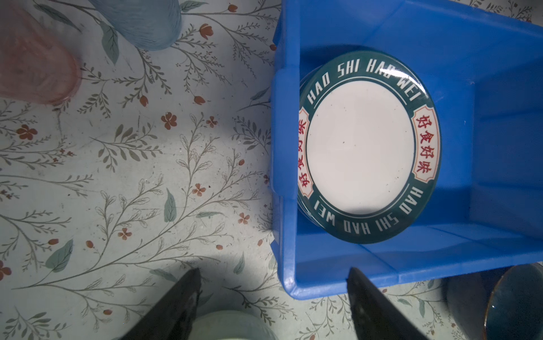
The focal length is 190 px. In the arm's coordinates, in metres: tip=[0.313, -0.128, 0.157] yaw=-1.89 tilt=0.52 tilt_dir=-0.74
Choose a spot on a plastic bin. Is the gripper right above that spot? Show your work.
Plastic bin: pixel (474, 53)
Going straight down, the gripper lands at: (243, 215)
Error right in the image ≈ 0.286 m
Error up in the image ≈ 0.187 m
Image right, in the arm's axes = (cos(yaw), sin(yaw)) = (cos(-1.89), sin(-1.89)) = (-0.314, -0.949)
Image up, in the arm's axes = (-sin(yaw), cos(yaw)) = (0.949, -0.314)
Move = error right × image right + error up × image up = 0.286 × (-0.314, -0.949) + 0.187 × (0.949, -0.314) = (0.088, -0.330) m
Goal = tip + move = (0.313, -0.128) + (0.088, -0.330) = (0.401, -0.458) m
Distance to move = √(0.088² + (-0.330)²) = 0.342 m
Lined up (within 0.02 m)? 0.342 ≥ 0.02, so no
